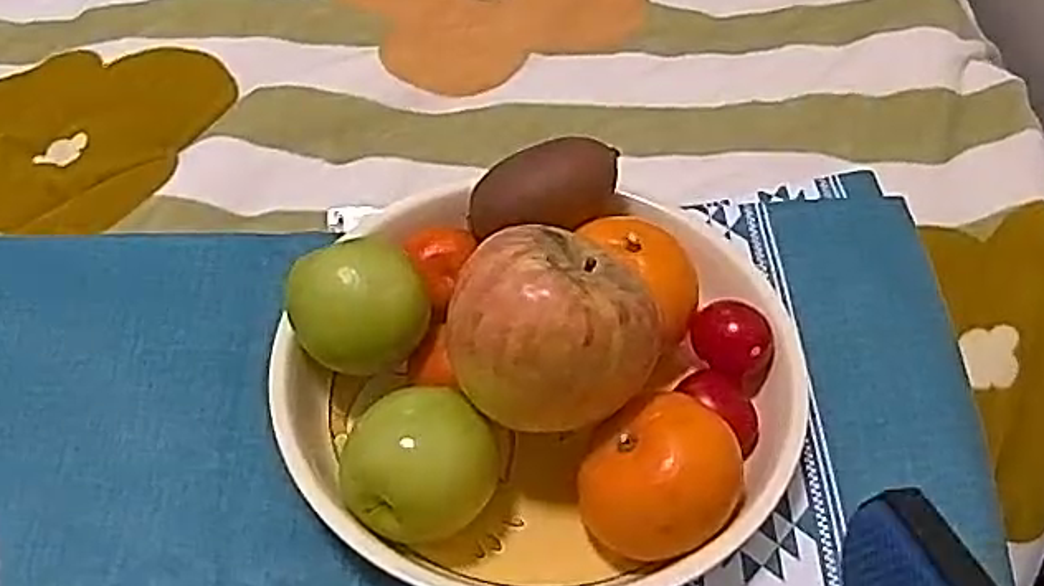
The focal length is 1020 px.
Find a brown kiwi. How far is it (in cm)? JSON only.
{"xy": [542, 180], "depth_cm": 39.3}
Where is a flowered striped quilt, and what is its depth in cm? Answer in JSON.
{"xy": [245, 12], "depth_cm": 90.5}
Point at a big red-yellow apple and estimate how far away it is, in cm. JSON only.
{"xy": [554, 329], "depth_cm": 30.3}
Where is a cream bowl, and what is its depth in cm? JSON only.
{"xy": [773, 466], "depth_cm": 32.9}
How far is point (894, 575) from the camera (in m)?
0.099
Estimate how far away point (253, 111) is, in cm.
81.2
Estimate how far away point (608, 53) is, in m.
0.853
